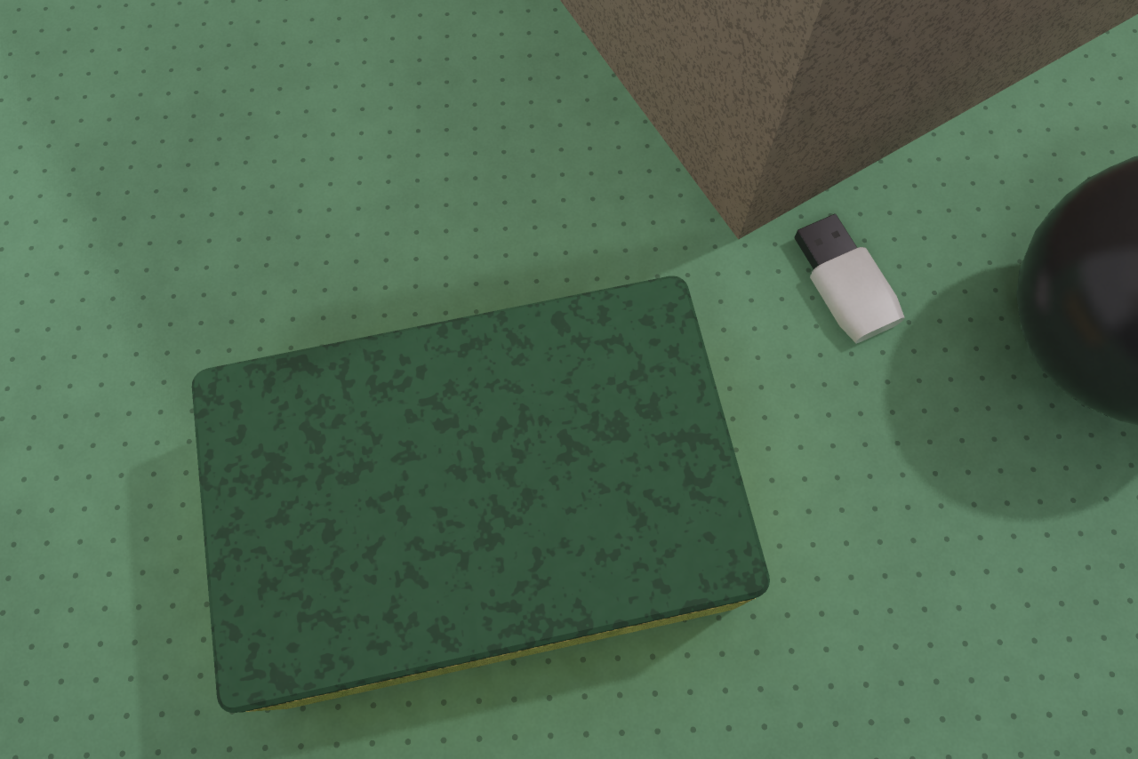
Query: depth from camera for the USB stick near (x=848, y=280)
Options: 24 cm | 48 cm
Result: 24 cm
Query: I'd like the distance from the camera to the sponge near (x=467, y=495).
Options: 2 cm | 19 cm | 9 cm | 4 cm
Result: 19 cm
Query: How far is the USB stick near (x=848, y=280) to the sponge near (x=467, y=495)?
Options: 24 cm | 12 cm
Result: 12 cm
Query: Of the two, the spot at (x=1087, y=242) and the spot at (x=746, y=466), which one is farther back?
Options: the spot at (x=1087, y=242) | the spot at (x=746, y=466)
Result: the spot at (x=746, y=466)
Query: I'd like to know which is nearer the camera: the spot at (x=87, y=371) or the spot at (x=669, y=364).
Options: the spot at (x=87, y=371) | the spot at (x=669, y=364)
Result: the spot at (x=669, y=364)
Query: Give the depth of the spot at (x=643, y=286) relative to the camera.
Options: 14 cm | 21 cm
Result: 21 cm
